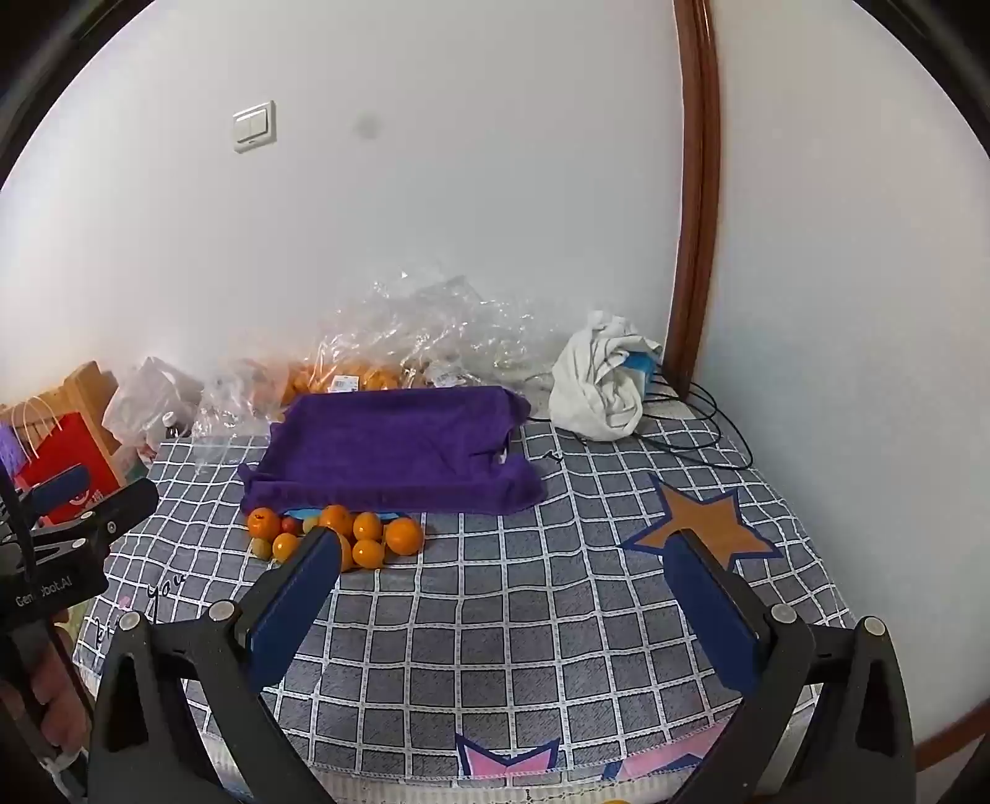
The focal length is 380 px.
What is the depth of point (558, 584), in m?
0.336
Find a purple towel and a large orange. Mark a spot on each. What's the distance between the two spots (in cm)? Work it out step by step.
Purple towel: pixel (427, 448), depth ≈ 50.5 cm
Large orange: pixel (403, 534), depth ≈ 36.5 cm
Difference across the image ≈ 7.9 cm
Depth difference = 50.5 − 36.5 = 14.0 cm
Straight-line distance = √(difference across the image² + depth difference²) = √(7.9² + 14.0²) = 16.1 cm
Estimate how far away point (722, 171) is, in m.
0.487
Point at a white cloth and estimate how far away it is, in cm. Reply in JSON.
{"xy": [596, 400], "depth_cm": 49.3}
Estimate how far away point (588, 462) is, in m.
0.484
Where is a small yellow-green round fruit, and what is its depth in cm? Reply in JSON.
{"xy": [259, 545], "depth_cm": 34.3}
